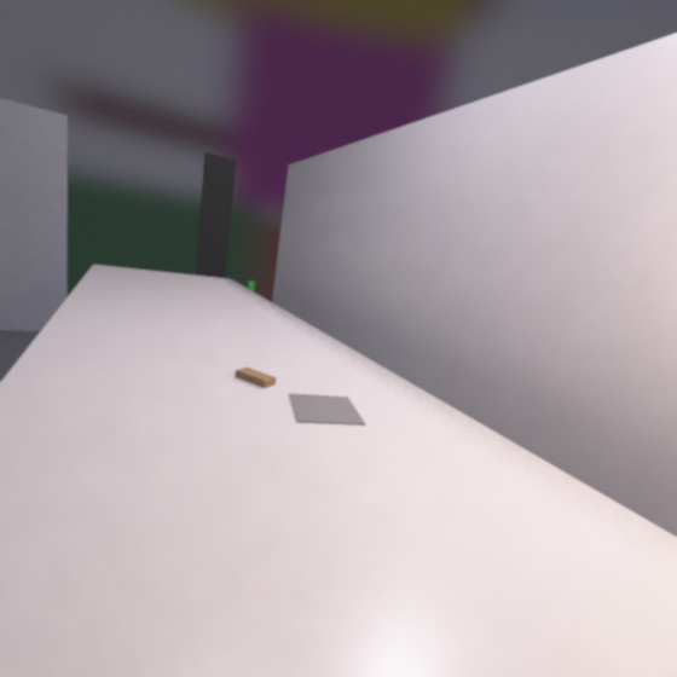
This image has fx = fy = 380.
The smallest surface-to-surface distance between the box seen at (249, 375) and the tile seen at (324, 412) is 1.5 in.
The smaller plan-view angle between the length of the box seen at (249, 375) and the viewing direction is 63°.
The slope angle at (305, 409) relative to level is 0°.
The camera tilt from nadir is 78°.
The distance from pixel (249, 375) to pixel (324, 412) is 5.5 in.
